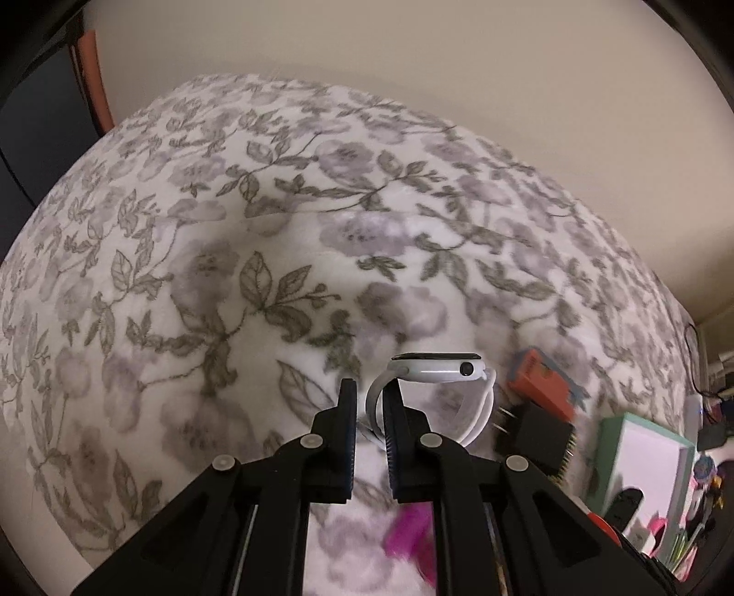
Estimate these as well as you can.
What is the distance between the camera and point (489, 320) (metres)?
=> 0.213
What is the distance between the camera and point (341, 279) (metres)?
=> 0.210
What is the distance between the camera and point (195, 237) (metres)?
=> 0.207
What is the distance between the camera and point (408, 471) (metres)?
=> 0.069
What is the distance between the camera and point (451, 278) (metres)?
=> 0.223
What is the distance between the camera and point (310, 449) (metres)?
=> 0.073
